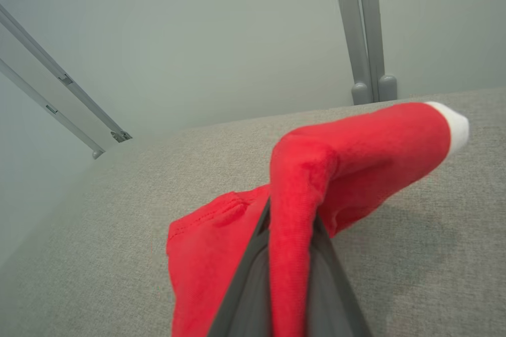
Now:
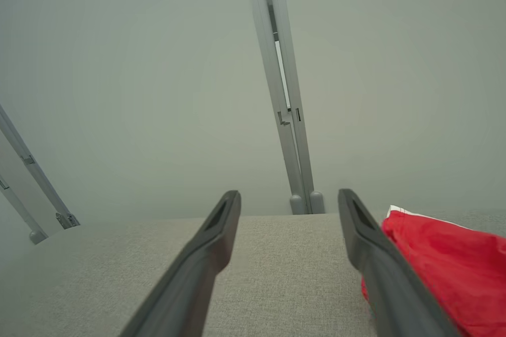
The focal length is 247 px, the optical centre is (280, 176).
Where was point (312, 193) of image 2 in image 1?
[383, 78]
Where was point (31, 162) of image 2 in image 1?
[70, 81]
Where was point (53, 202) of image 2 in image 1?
[104, 121]
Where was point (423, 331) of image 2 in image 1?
on the gripper
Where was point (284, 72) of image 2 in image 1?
out of view
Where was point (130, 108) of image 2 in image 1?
out of view
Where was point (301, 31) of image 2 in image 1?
out of view
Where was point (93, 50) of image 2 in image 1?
out of view
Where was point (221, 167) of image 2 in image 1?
[263, 56]
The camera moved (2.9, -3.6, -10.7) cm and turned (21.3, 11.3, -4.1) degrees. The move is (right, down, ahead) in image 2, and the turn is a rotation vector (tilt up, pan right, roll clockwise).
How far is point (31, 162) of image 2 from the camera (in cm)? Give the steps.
In image 1: (70, 81)
Lens distortion: too large to triangulate
Estimated depth ≈ 80.8 cm
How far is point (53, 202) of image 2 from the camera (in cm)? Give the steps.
In image 1: (104, 121)
Lens distortion: too large to triangulate
Estimated depth ≈ 87.3 cm
